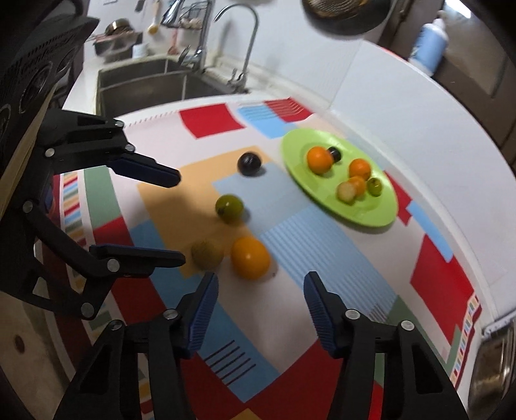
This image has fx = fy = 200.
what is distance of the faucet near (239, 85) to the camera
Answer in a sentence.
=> It's 432 mm away.
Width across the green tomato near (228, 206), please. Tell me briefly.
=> The green tomato near (228, 206): about 27 mm.
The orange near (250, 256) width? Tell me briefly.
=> About 31 mm across.
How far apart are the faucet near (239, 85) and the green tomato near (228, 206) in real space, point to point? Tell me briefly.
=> Looks like 428 mm.
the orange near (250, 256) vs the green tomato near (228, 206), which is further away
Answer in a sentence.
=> I think the green tomato.
